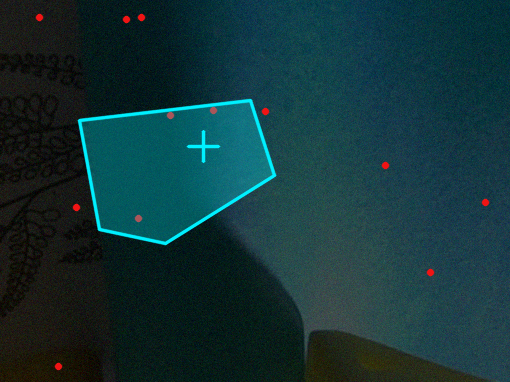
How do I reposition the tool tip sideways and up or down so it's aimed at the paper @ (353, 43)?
right: 21 mm; up: 47 mm
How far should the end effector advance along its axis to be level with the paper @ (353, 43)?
11 mm
